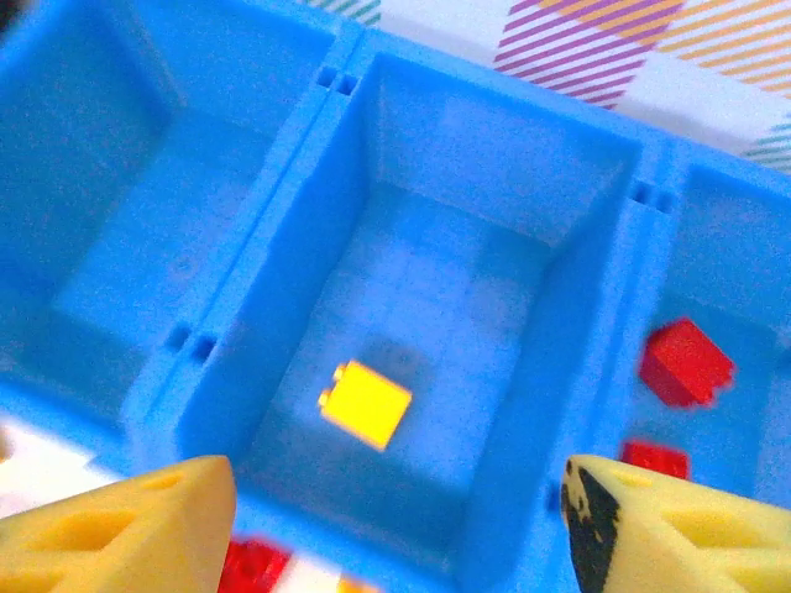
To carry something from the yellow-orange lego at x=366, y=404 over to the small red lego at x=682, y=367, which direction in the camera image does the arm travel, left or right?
right

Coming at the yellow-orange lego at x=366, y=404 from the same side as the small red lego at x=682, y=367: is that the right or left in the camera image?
right

